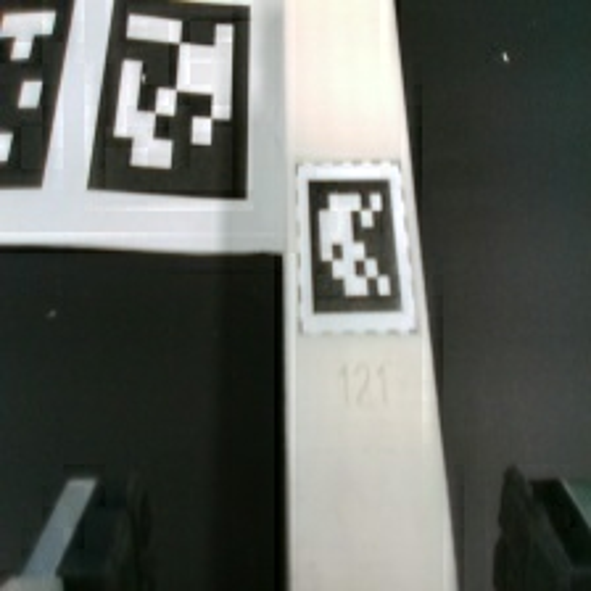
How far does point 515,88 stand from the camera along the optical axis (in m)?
0.153

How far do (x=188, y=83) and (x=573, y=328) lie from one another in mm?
131

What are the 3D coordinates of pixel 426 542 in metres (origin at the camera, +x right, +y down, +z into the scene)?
(0.023, 0.026, 0.077)

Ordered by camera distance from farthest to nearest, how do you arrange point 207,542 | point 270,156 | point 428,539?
1. point 270,156
2. point 207,542
3. point 428,539

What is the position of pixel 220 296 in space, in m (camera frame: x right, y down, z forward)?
(-0.023, 0.001, 0.123)

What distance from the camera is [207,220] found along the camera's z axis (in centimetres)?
12.9

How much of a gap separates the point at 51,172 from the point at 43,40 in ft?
0.108

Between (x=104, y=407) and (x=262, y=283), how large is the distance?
0.047m

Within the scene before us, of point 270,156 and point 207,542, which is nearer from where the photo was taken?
point 207,542

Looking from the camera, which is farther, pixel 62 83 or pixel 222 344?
pixel 62 83

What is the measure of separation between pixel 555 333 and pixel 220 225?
104 mm

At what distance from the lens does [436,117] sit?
14.7 centimetres

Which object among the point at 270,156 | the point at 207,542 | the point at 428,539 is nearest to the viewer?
the point at 428,539

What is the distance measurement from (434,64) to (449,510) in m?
0.091

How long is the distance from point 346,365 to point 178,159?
76 mm

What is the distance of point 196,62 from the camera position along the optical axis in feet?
0.477

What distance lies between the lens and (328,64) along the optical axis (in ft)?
0.357

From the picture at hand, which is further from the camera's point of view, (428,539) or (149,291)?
(149,291)

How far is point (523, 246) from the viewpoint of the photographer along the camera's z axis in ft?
0.442

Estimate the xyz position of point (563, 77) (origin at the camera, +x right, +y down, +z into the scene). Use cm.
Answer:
(9.9, -4.5, 15.6)

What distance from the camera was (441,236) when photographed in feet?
0.438

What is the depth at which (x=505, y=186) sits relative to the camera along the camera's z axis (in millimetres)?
141

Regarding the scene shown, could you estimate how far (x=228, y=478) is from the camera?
109 mm
